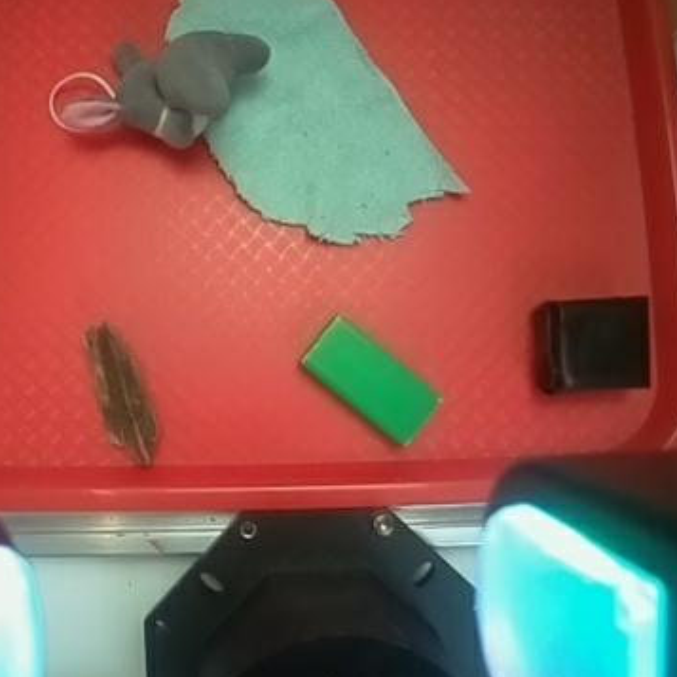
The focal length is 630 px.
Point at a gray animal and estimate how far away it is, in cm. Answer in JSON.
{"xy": [171, 93], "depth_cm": 26.4}
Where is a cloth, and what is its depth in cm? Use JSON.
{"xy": [319, 143], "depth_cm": 29.8}
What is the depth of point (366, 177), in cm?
29.7
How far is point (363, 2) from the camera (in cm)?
30.9
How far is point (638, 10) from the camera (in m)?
0.30
